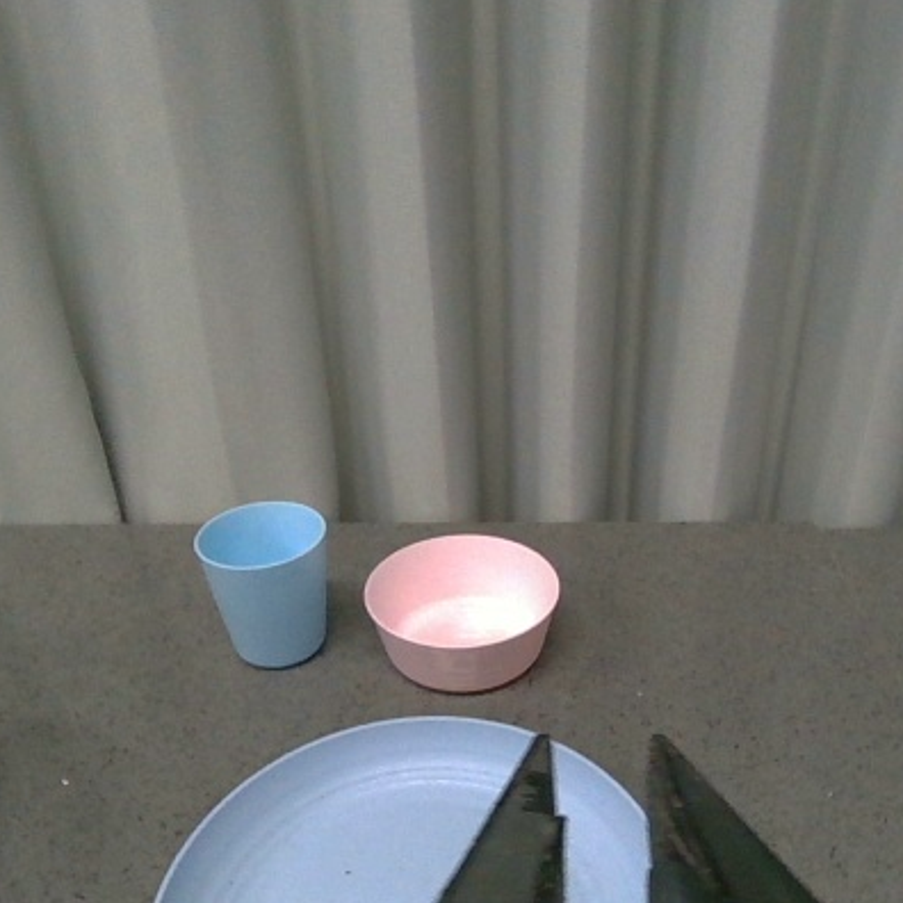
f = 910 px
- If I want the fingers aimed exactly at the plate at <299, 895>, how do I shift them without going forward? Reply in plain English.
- It needs 102 millimetres left and 269 millimetres down.
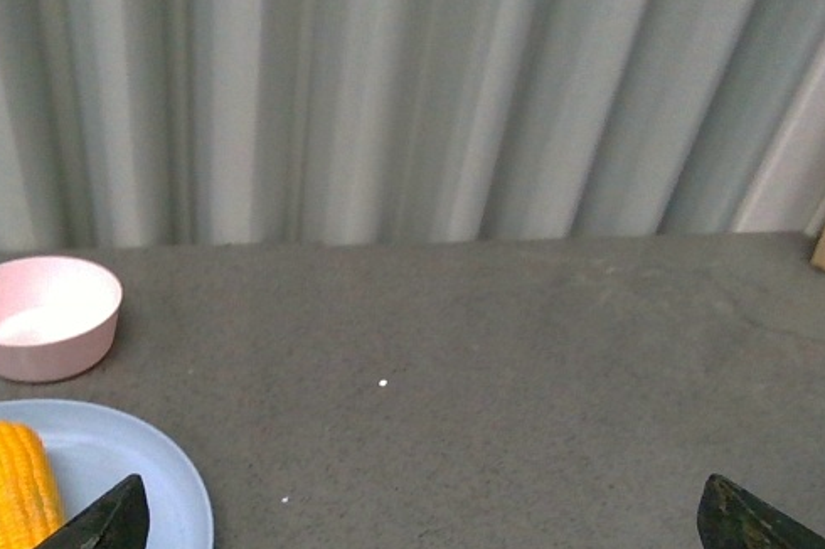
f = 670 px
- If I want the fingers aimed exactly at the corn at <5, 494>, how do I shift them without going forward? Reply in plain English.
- It needs 189 millimetres left and 170 millimetres down.
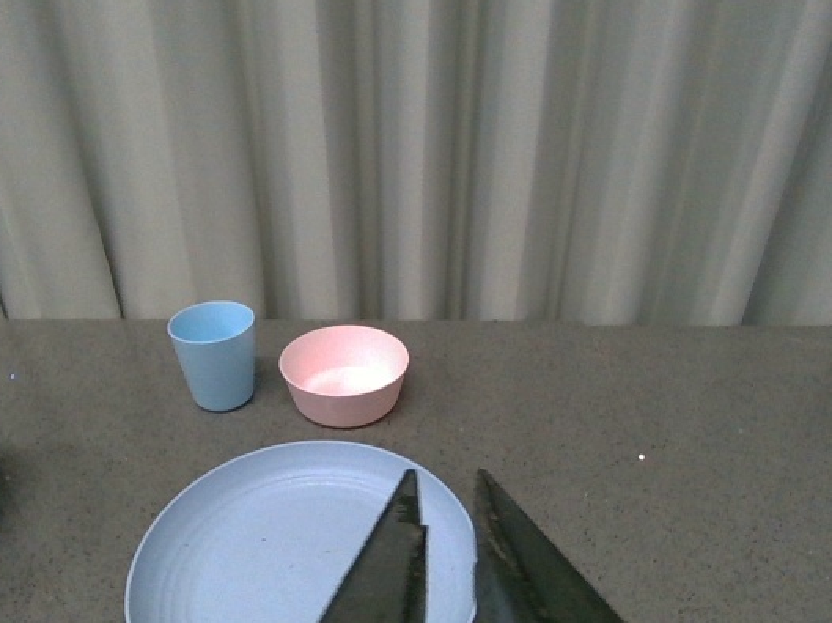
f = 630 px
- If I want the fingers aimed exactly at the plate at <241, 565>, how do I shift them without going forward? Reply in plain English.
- It needs 102 millimetres left and 269 millimetres down.
